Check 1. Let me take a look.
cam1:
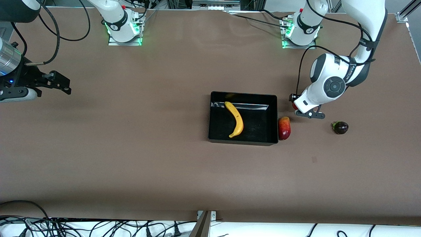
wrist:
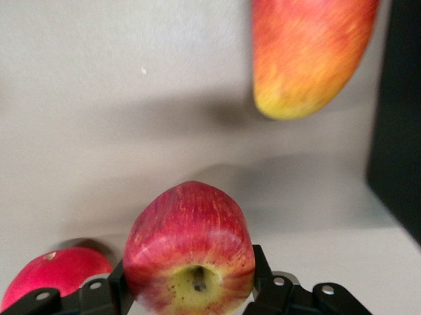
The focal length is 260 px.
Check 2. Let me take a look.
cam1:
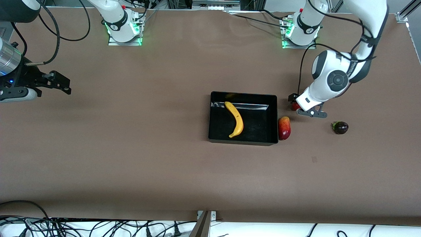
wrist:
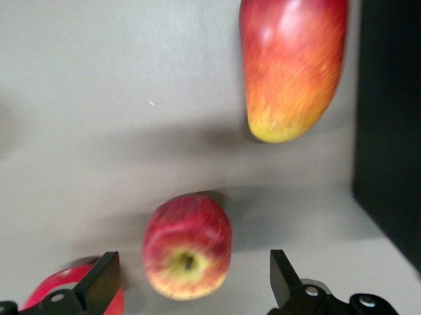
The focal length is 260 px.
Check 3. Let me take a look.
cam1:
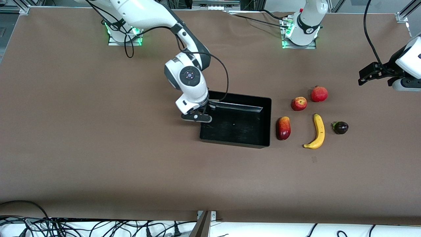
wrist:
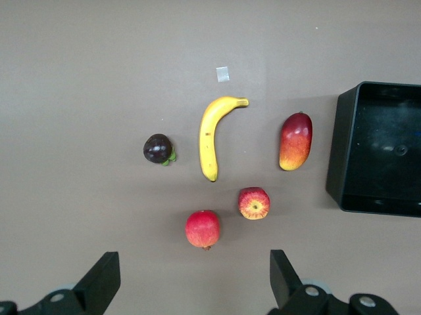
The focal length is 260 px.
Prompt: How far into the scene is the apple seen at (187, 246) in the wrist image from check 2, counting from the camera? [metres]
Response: 0.171 m

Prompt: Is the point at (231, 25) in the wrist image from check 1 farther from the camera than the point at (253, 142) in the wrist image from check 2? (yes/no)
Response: no

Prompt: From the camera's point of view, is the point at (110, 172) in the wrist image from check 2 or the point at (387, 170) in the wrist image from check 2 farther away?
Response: the point at (110, 172) in the wrist image from check 2

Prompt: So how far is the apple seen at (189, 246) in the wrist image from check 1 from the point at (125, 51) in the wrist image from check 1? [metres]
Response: 0.134 m

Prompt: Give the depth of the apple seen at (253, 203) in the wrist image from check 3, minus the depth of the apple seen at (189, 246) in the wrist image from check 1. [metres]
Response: 0.413 m

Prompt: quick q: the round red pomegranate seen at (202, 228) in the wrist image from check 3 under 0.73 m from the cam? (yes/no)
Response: yes

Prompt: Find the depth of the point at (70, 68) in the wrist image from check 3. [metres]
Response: 0.548 m

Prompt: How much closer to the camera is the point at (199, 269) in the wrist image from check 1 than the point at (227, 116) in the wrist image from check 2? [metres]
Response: 0.076 m

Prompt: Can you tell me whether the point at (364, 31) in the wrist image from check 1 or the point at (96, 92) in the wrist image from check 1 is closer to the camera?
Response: the point at (364, 31) in the wrist image from check 1

